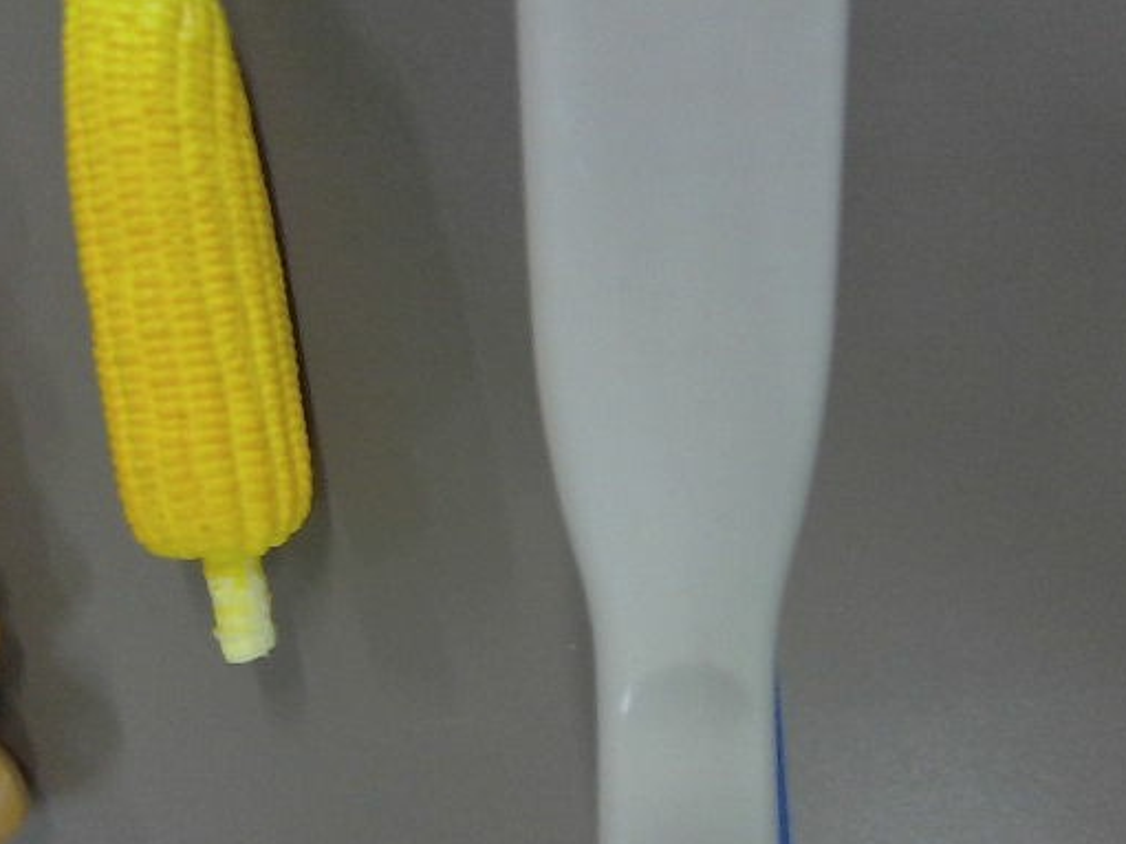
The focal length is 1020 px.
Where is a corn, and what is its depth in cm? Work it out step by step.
Location: (179, 254)
Endpoints: (93, 322), (285, 293)
Size in the image = √((285 − 93)² + (322 − 293)²) = 194 px
Real size ≈ 4.8 cm
Depth = focal length × real size ÷ size in the image = 1020 × 4.8 ÷ 194 = 25.2 cm
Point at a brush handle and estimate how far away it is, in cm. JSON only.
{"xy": [684, 84], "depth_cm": 10.9}
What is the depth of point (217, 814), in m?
0.326
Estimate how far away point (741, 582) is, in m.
0.121
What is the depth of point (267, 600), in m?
0.292
